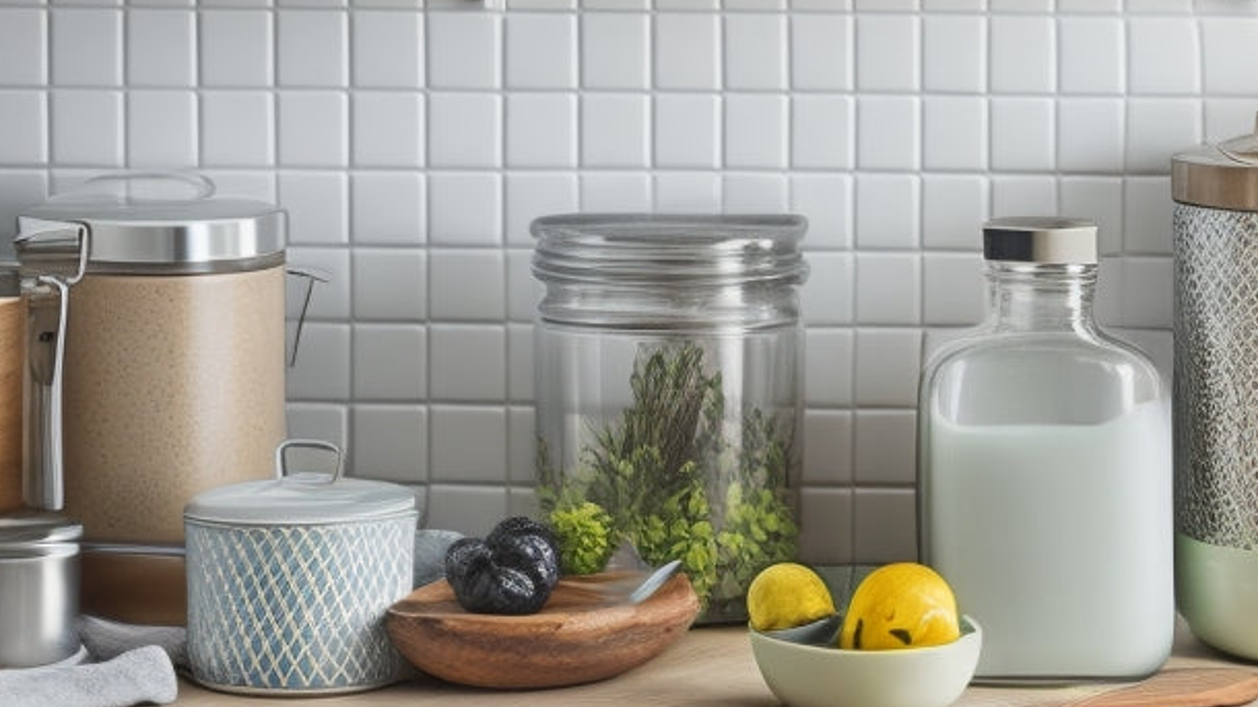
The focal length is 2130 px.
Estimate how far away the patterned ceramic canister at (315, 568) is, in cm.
169.2
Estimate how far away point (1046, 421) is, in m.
1.731
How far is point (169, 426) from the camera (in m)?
1.865
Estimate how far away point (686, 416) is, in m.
1.899
